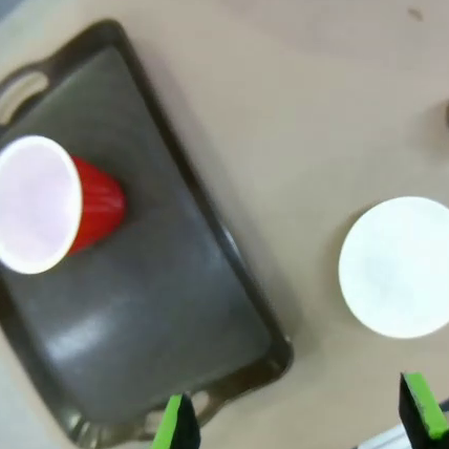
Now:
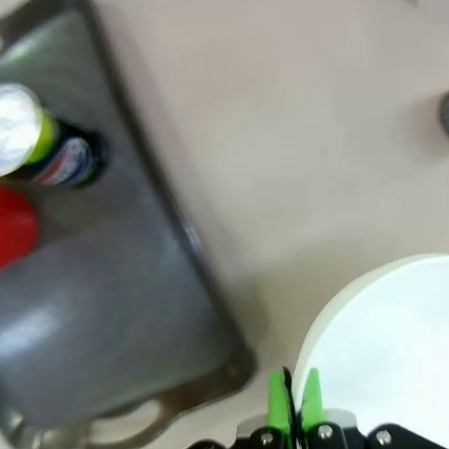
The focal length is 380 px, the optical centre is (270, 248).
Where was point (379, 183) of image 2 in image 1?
[394, 186]
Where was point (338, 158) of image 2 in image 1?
[356, 167]
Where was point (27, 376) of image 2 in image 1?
[87, 374]
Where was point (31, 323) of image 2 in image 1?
[91, 327]
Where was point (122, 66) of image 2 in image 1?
[158, 97]
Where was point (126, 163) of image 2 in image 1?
[170, 183]
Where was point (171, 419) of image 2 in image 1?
[218, 406]
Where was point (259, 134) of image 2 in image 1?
[285, 151]
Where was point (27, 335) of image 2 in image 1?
[87, 337]
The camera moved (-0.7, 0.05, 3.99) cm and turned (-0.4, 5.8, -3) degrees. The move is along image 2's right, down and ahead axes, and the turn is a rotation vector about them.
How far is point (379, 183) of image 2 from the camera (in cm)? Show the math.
In image 1: (394, 186)
Lens distortion: too large to triangulate
Estimated depth ≈ 30.2 cm
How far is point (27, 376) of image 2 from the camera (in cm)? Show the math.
In image 1: (87, 374)
Lens distortion: too large to triangulate
Estimated depth ≈ 27.4 cm
